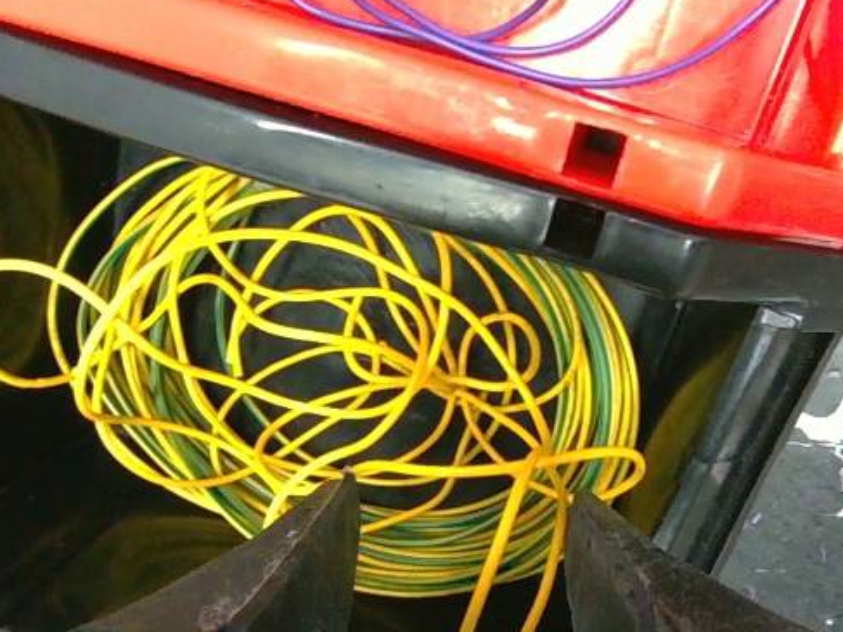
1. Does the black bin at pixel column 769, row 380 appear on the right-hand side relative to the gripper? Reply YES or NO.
YES.
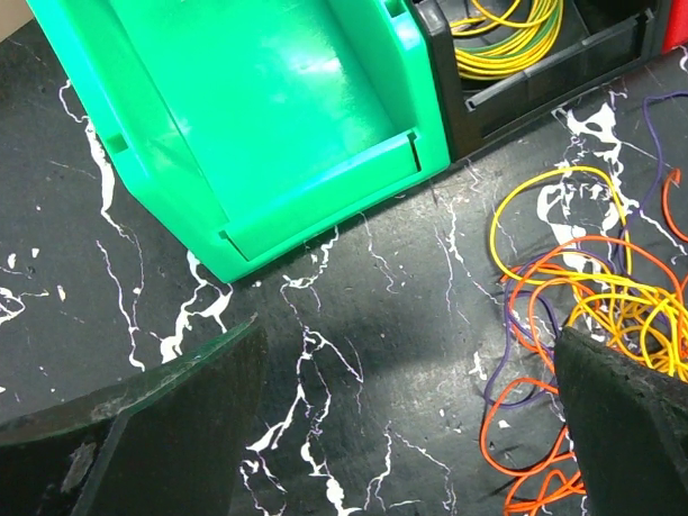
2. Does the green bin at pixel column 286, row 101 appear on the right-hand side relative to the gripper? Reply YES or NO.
NO.
